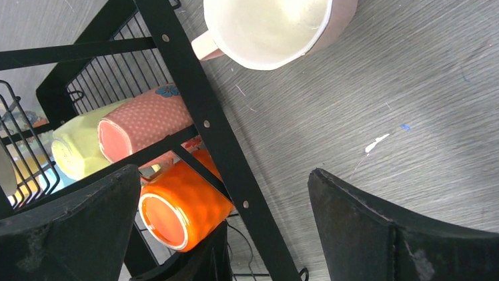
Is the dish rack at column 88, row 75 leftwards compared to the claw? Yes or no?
yes
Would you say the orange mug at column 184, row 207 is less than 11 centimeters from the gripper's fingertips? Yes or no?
no
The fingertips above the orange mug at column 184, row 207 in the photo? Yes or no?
yes
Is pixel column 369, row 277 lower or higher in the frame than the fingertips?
lower
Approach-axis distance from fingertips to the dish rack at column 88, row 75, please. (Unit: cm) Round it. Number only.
28
